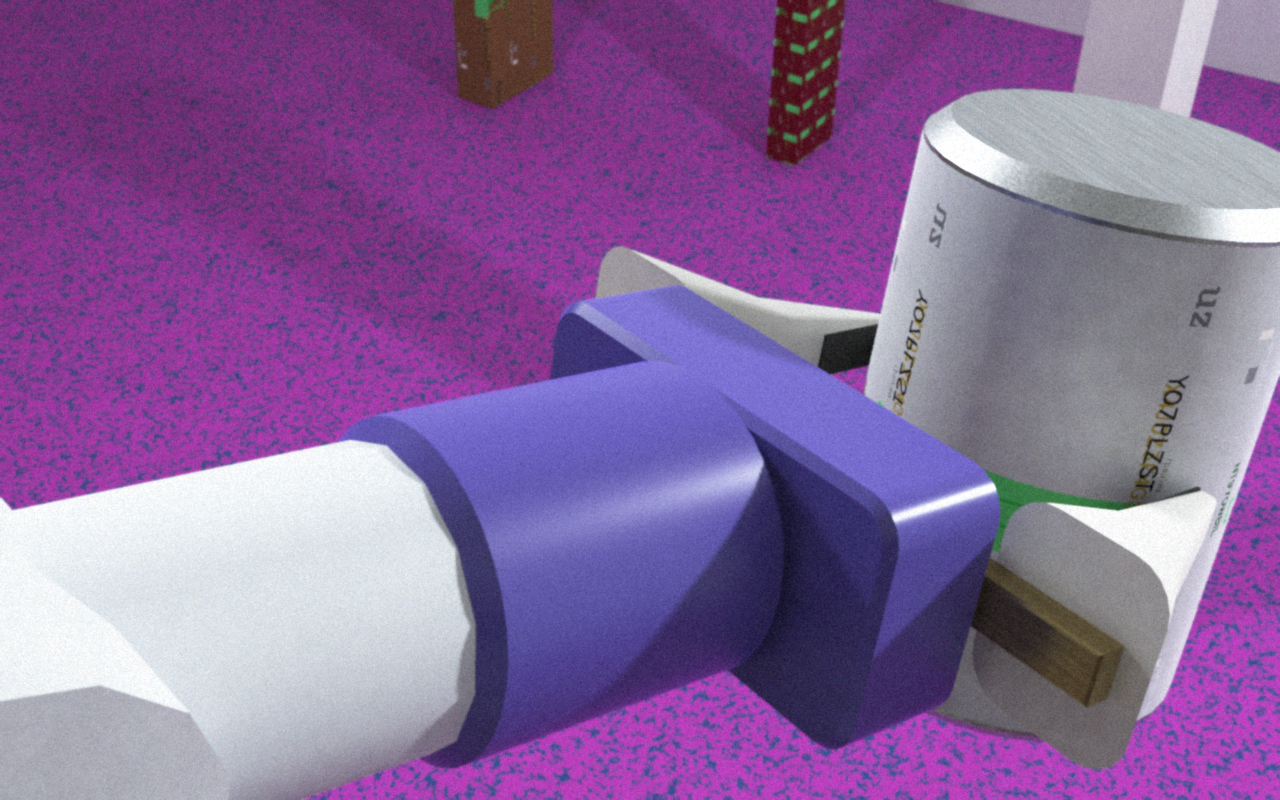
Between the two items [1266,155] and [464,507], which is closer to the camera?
[464,507]

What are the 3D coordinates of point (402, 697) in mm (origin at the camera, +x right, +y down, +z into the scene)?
(-30, 38, 209)

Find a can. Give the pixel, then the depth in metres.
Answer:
[1085,318], 0.275 metres

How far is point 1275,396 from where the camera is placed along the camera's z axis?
2168 mm

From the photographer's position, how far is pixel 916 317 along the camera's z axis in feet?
0.979

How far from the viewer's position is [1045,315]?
0.910ft

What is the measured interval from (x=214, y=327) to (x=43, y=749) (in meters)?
2.156

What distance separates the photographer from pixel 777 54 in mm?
2541

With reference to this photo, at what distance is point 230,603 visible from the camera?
19.5 cm

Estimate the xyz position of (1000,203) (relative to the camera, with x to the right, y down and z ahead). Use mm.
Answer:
(61, -33, 277)

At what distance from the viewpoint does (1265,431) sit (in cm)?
210.7

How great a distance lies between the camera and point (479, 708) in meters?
0.218

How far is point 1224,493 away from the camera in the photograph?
11.80 inches

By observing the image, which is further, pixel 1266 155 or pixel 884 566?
pixel 1266 155

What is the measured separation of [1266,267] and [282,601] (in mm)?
172

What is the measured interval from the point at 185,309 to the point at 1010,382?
2.122 m

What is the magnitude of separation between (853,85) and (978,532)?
270.9 cm

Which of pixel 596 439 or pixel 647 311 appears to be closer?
pixel 596 439
